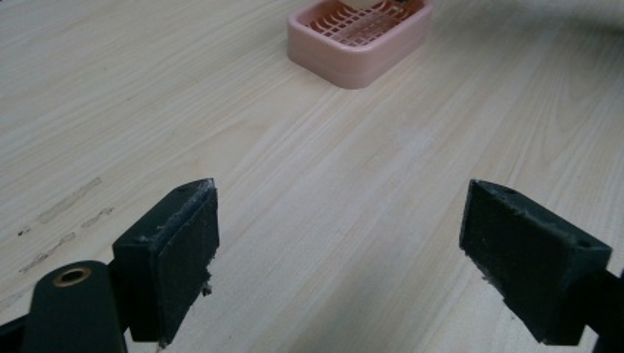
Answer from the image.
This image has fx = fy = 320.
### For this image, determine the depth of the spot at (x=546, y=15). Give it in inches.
13.4

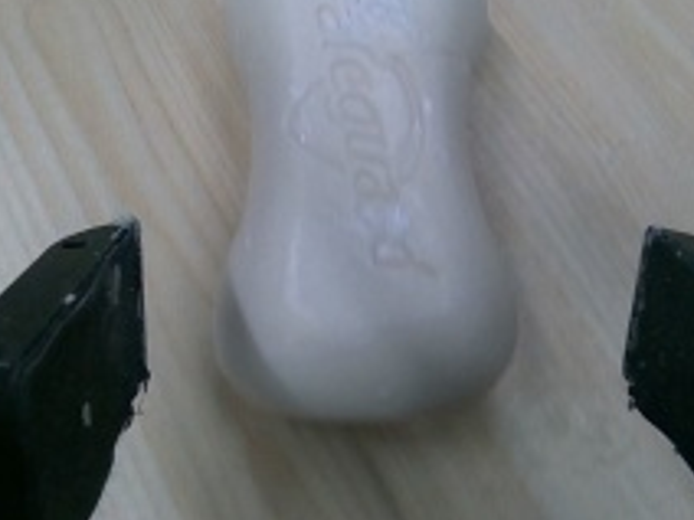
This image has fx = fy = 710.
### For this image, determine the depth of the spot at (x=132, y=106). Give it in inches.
5.9

